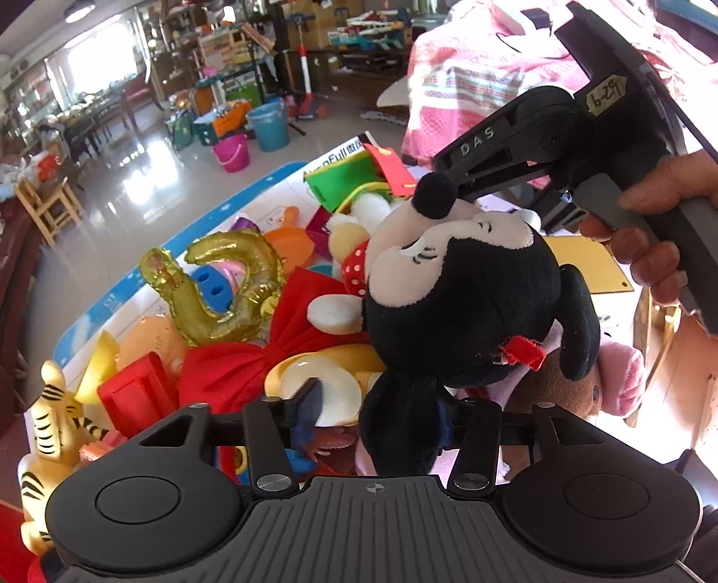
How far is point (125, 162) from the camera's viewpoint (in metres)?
2.267

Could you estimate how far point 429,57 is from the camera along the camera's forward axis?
1.240 ft

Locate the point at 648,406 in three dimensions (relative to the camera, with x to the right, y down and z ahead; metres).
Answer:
(0.723, 0.268, 0.627)

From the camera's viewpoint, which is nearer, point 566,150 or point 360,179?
point 566,150

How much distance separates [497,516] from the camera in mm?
49

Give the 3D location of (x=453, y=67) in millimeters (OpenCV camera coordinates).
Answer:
(107, -313, 353)

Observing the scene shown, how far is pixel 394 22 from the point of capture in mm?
1188

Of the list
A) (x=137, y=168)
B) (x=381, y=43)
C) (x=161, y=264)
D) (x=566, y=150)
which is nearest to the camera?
(x=566, y=150)

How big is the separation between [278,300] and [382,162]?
0.563ft

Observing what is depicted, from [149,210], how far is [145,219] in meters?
0.081

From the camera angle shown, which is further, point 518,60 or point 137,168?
point 137,168

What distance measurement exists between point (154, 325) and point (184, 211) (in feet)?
4.722

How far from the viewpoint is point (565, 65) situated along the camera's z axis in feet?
1.014

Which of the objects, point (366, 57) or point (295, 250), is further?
point (366, 57)

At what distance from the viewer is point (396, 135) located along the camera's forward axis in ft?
5.399

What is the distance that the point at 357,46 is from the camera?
53.08 inches

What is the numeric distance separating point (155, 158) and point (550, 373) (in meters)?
2.935

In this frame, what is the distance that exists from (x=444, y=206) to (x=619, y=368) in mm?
164

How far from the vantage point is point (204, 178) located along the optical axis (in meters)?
1.638

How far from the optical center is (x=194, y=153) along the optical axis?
1928 millimetres

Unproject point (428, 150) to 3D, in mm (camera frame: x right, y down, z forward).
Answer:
(78, -216, 433)

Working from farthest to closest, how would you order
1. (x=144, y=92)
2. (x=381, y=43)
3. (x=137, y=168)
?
(x=144, y=92)
(x=137, y=168)
(x=381, y=43)

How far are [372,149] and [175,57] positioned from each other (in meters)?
2.902
